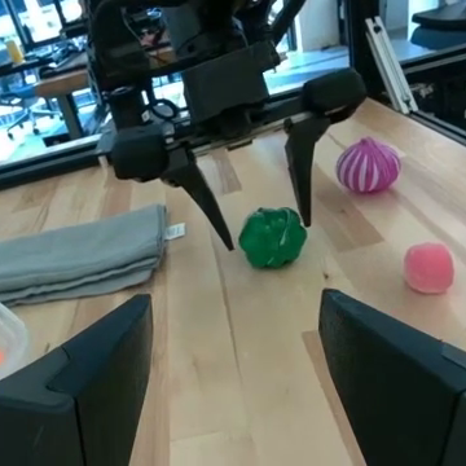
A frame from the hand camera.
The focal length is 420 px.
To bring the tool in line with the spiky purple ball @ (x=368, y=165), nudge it right.
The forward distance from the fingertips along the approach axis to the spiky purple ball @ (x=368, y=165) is 0.28 m.
